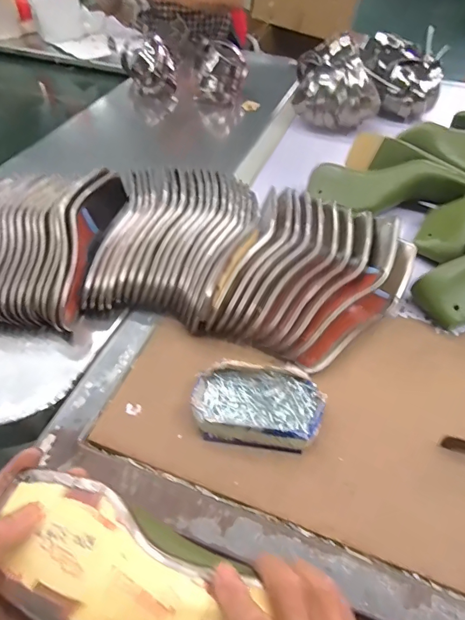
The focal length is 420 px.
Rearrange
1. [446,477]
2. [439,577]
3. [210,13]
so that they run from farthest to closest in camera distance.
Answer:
1. [210,13]
2. [446,477]
3. [439,577]

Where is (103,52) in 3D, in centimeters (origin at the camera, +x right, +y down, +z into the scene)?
(-34.9, -69.4, 112.6)

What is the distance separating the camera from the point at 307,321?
476mm

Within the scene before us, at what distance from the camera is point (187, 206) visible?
1.826 feet

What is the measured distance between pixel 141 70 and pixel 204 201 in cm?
51.6

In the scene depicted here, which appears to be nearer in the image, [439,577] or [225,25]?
[439,577]

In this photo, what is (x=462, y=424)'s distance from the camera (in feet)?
1.396

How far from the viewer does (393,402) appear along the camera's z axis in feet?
1.468

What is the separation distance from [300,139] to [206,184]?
347mm

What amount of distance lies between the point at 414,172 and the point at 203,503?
533mm

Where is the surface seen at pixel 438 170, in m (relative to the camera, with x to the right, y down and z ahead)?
(0.299, -0.203, 0.607)

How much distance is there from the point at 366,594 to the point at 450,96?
1037mm

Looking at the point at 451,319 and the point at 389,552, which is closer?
the point at 389,552

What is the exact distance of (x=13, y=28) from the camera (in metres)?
1.122

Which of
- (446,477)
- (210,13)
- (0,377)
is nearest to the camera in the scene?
(446,477)

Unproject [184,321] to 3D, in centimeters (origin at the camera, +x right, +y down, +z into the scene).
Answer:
(-5.7, 1.4, 49.6)

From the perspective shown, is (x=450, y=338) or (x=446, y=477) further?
(x=450, y=338)

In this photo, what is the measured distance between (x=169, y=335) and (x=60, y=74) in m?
0.994

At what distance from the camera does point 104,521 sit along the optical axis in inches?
10.62

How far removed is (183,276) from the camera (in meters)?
0.504

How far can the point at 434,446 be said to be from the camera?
415 mm

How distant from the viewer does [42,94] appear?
1281 millimetres

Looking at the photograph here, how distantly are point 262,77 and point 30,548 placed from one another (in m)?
1.128
